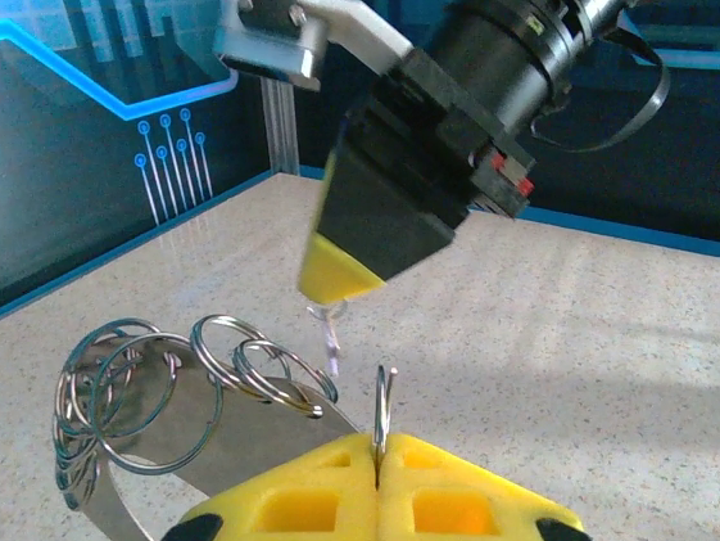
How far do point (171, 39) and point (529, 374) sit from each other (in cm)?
61.5

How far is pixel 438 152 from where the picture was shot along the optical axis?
18.3cm

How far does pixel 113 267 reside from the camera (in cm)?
59.9

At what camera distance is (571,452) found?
0.355 metres

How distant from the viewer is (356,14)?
182 mm

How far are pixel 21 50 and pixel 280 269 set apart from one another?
1.139 feet

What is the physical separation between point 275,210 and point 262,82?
0.823ft

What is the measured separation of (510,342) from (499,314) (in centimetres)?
4.5

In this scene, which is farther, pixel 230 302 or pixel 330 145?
pixel 330 145

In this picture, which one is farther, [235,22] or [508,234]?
[508,234]

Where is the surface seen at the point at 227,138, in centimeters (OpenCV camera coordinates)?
(-21.0, -21.1, 80.4)

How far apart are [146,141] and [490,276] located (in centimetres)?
48.2

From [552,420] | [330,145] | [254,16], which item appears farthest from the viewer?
[330,145]

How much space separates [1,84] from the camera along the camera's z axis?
51.3cm

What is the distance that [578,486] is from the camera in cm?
33.1

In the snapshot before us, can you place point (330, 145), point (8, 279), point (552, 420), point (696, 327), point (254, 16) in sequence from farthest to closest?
1. point (330, 145)
2. point (8, 279)
3. point (696, 327)
4. point (552, 420)
5. point (254, 16)

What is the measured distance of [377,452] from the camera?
81 millimetres

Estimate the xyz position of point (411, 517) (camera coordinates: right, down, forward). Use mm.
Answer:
(7, 32, 63)

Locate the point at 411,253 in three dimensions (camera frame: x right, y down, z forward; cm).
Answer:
(2.1, -0.7, 20.1)

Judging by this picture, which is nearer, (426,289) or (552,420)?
(552,420)

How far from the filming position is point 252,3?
0.181 metres

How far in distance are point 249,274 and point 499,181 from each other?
441 millimetres

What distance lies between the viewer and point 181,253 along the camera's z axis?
626 millimetres
